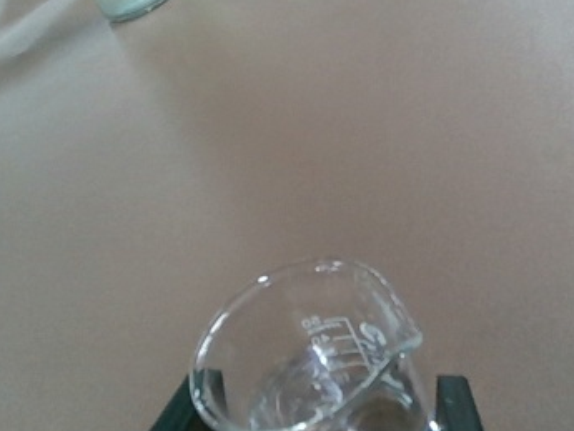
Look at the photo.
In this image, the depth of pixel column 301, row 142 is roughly 318 mm.
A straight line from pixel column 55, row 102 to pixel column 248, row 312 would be 388 mm long.
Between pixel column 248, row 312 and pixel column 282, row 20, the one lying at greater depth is pixel column 282, row 20.
